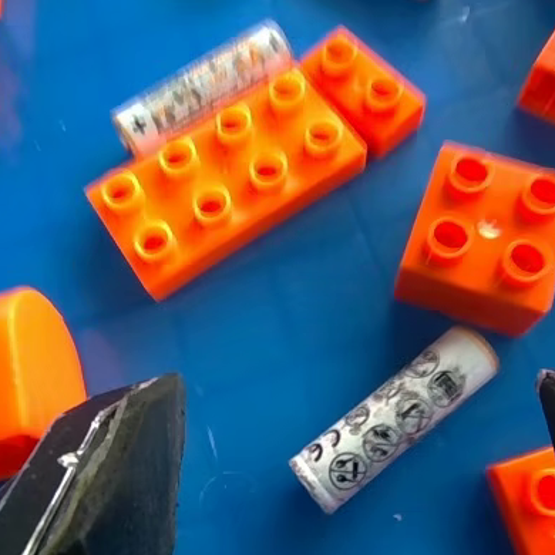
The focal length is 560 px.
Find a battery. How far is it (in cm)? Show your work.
Position in the image: (393, 417)
Edges: (307, 490), (486, 341)
Apparent span = √((486 − 307)² + (490 − 341)²) = 233 px
Real span ≈ 5.1 cm
Depth = focal length × real span / apparent span = 560 × 5.1 / 233 = 12.3 cm
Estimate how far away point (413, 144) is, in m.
0.144
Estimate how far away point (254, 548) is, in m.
0.122
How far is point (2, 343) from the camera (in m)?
0.105
